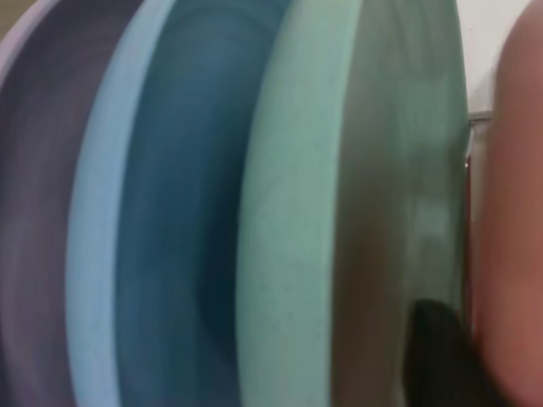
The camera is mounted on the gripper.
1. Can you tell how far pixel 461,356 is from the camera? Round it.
Roughly 4 inches
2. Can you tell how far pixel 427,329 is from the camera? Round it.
Roughly 4 inches
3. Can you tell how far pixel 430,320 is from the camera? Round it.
Roughly 5 inches
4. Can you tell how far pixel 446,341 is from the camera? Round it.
Roughly 4 inches
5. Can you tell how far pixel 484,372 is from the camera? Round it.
Roughly 4 inches
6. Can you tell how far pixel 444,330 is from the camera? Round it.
Roughly 4 inches
